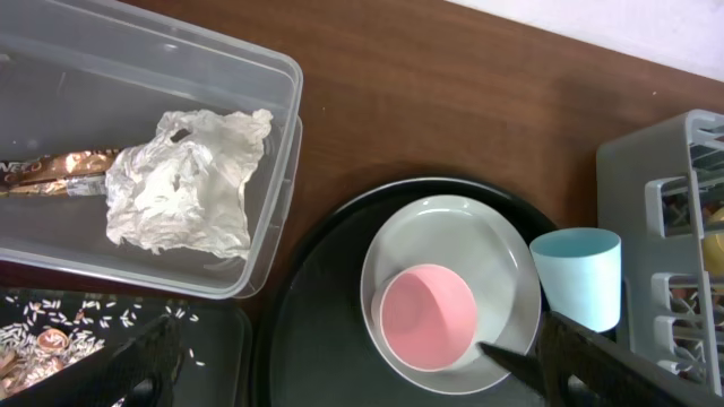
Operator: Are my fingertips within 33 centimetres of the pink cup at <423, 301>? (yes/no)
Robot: Yes.
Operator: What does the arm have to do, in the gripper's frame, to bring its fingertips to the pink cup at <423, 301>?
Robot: Right by 4.9 centimetres, then down by 12.7 centimetres, then forward by 16.0 centimetres.
